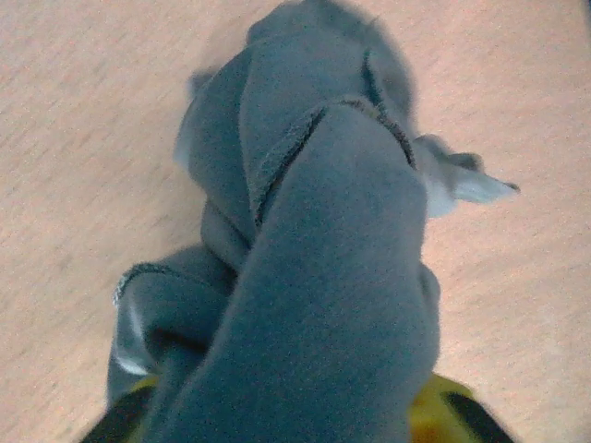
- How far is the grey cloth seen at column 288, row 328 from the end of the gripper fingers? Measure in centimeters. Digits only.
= 3.3
